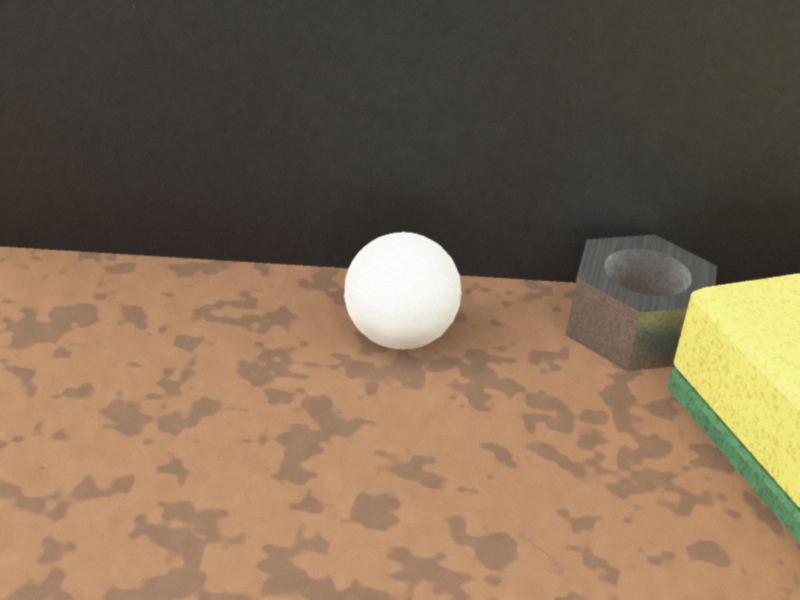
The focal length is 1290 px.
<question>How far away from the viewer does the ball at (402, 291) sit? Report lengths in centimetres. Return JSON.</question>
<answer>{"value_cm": 28.5}</answer>
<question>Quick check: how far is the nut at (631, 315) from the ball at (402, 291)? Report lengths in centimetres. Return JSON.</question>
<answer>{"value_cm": 5.4}</answer>
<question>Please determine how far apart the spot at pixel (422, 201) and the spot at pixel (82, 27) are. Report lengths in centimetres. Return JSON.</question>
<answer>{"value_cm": 9.0}</answer>
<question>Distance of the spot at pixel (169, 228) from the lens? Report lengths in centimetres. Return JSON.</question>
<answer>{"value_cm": 32.2}</answer>
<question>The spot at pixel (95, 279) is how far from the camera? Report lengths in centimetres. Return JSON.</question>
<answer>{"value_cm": 31.5}</answer>
